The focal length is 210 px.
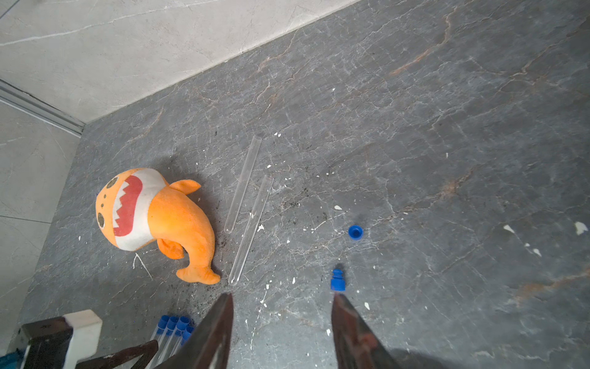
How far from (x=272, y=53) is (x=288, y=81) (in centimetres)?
8.3

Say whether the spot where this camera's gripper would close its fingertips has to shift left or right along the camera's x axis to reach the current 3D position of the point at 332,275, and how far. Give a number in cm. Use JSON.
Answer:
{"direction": "right", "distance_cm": 5.6}

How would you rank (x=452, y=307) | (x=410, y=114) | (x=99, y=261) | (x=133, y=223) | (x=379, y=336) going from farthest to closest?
1. (x=99, y=261)
2. (x=133, y=223)
3. (x=410, y=114)
4. (x=452, y=307)
5. (x=379, y=336)

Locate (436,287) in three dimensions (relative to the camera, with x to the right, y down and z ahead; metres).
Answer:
(0.151, 0.094, 0.204)

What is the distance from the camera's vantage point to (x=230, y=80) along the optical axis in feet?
1.389

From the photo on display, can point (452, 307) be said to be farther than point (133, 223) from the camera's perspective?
No

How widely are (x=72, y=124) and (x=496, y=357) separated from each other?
98.6 centimetres

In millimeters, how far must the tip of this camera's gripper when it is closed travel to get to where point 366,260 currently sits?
169

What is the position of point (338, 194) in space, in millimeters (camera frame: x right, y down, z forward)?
(70, 12, 269)

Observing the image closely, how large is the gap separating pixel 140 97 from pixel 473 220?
71.7cm

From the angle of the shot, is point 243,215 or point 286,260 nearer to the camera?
point 286,260

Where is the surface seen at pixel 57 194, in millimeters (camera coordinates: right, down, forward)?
(-640, 25, 581)

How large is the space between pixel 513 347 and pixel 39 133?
99.5 centimetres

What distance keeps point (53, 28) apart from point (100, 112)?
0.226m

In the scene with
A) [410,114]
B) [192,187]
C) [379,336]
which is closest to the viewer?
[379,336]

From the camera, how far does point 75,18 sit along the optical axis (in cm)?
39.7

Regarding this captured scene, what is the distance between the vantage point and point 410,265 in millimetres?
217

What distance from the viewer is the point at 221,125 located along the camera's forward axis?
39.2 centimetres

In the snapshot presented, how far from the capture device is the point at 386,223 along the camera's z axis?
0.237 meters

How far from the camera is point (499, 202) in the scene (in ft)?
0.674

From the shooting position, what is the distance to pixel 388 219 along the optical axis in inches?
9.37

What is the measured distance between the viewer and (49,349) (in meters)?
0.161

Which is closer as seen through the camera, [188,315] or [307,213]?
[307,213]

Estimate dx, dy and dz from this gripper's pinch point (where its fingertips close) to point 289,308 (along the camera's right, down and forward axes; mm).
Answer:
(5, 89, 154)

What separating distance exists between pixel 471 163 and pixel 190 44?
52.9 centimetres

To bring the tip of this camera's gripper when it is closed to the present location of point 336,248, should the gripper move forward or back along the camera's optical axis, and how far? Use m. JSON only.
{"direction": "forward", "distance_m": 0.154}

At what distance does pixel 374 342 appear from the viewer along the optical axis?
0.224 feet
